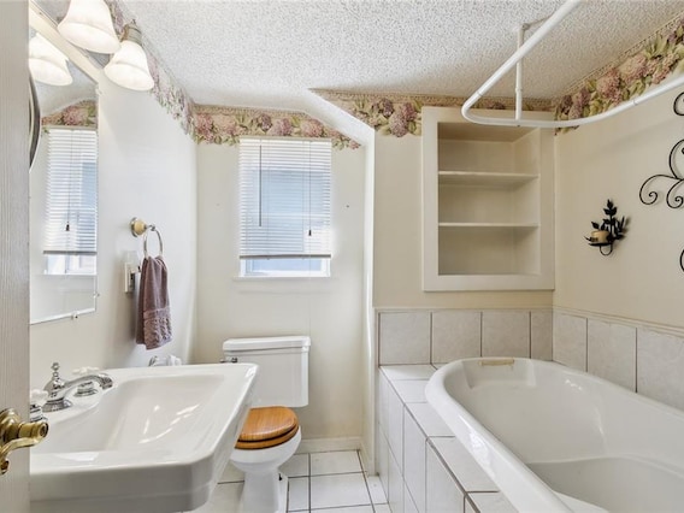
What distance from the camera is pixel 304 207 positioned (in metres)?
2.20

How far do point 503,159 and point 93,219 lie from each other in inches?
83.6

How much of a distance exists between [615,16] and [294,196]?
5.60ft

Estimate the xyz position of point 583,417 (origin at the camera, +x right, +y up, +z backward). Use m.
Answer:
(1.05, -0.70, -1.47)

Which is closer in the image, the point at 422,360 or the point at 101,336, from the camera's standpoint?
the point at 101,336

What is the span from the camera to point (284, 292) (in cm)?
218

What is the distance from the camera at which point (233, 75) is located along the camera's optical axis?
5.88 feet

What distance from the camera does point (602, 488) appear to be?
1251mm

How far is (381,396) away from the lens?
6.10ft

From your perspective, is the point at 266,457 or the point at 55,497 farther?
the point at 266,457

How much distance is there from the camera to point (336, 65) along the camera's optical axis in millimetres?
1680

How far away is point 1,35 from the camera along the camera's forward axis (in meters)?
0.50

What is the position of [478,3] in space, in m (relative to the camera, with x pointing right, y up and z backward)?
(0.50, 0.92, -1.25)

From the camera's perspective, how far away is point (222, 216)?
218 centimetres

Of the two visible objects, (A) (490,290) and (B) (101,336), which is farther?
(A) (490,290)

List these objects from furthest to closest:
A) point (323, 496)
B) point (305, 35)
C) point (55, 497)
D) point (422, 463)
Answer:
point (323, 496), point (305, 35), point (422, 463), point (55, 497)

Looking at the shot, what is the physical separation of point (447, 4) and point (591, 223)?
1.21 metres

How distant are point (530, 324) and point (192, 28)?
2185 mm

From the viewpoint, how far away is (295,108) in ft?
7.10

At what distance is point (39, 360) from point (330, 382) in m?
1.53

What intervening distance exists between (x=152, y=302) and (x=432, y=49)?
5.20 feet

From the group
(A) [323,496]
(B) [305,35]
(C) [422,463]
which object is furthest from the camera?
(A) [323,496]

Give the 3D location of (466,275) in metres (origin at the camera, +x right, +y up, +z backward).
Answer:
(0.73, -0.11, -2.01)
